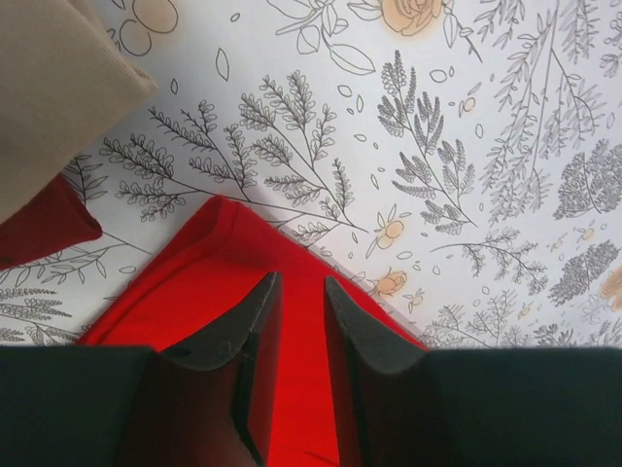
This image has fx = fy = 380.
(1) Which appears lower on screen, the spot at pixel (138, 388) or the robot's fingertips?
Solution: In the photo, the spot at pixel (138, 388) appears lower than the robot's fingertips.
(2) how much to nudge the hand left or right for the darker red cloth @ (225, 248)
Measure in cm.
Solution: Best guess: 3.2cm left.
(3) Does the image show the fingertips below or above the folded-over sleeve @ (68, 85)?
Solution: The fingertips appear below the folded-over sleeve @ (68, 85) in the image.
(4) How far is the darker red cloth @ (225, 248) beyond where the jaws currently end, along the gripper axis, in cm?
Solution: About 1.9cm, forward only.
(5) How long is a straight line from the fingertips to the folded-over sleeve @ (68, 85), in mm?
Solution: I estimate 98mm.
